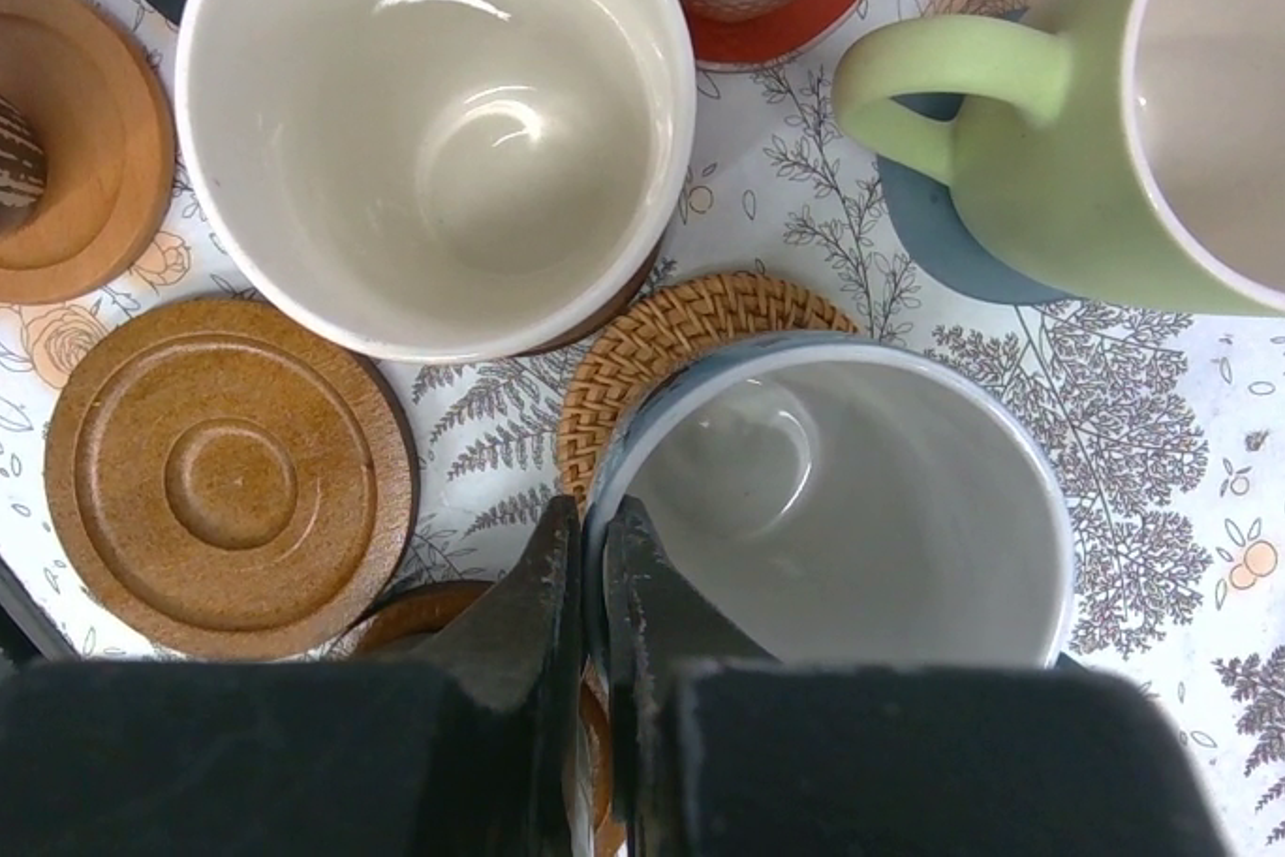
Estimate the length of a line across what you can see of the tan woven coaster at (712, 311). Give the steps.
True size: about 8.3 cm
Edges: (557, 439), (798, 286)
Size in the image = sqrt((798 - 557)^2 + (439 - 286)^2) = 285 px
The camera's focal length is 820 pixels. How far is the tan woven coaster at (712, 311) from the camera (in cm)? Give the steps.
Distance = focal length * true size / size in the image = 820 * 8.3 / 285 = 23.9 cm
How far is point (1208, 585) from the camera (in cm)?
24.7
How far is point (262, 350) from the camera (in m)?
0.232
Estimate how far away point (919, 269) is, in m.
0.235
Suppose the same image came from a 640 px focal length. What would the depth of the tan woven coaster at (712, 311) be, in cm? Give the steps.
Distance = focal length * true size / size in the image = 640 * 8.3 / 285 = 18.6 cm
